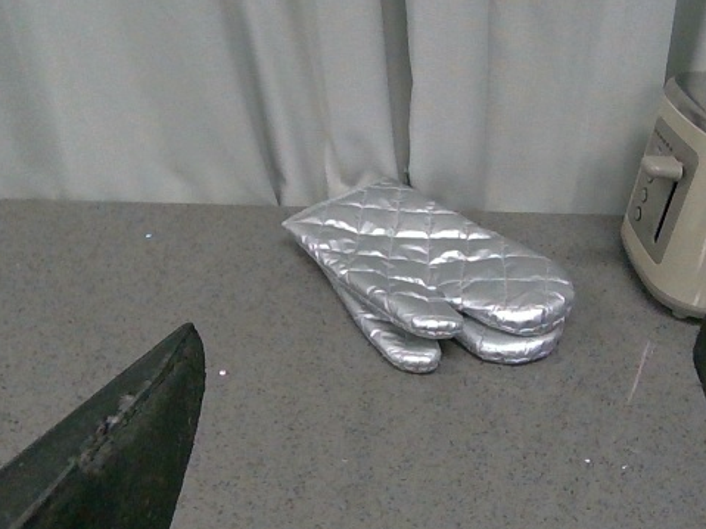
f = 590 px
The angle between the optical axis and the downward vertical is 54 degrees.
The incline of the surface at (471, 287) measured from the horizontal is 12 degrees.
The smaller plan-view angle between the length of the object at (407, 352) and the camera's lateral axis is 39 degrees.
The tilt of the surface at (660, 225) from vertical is 2 degrees.
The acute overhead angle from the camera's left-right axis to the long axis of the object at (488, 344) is 6 degrees.
